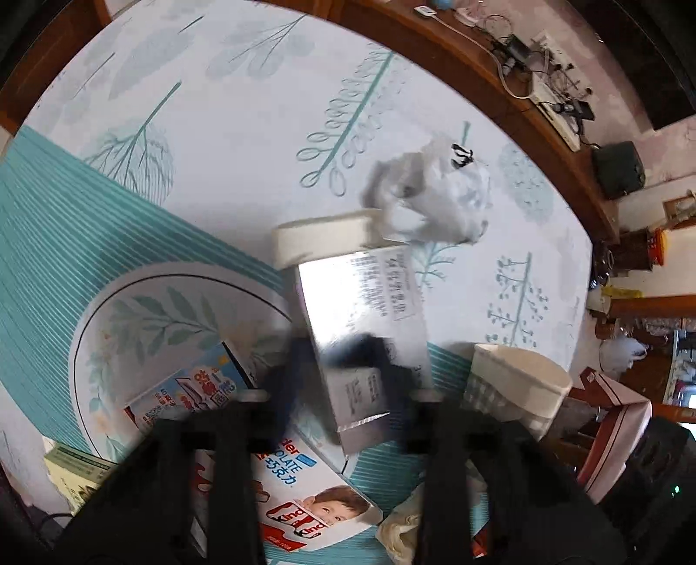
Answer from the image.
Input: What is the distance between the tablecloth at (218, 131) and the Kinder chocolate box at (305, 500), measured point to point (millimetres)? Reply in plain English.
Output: The distance is about 250 millimeters.
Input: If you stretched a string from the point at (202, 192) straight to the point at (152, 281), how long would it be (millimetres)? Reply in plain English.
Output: I get 61 millimeters.
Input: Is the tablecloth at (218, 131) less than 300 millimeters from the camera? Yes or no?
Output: Yes.
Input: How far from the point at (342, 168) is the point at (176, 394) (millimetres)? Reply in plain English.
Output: It's about 172 millimeters.
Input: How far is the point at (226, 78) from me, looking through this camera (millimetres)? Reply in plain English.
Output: 146 millimeters, roughly.
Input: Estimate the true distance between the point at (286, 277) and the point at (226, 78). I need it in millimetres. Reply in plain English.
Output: Estimated: 158 millimeters.
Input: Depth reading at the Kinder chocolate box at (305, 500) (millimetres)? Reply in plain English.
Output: 128 millimeters.
